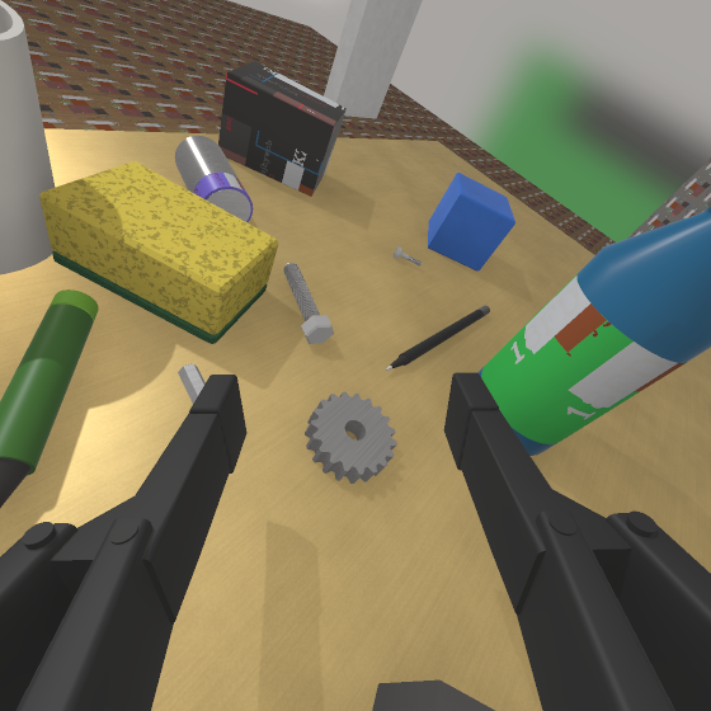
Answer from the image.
less depth (the battery located at x=212, y=175 vs the bottle located at x=607, y=333): bottle
the point at x=180, y=123 ↔ the gear located at x=342, y=447 distance (millimeters): 2269
the point at x=180, y=123 depth estimate (millimeters): 1878
lens-to-marker located at x=41, y=386 distance (millimeters): 129
farther from viewpoint the sponge located at x=160, y=248 vs the bolt located at x=314, y=321: bolt
camera depth of the pen located at x=438, y=338 (millimeters): 250
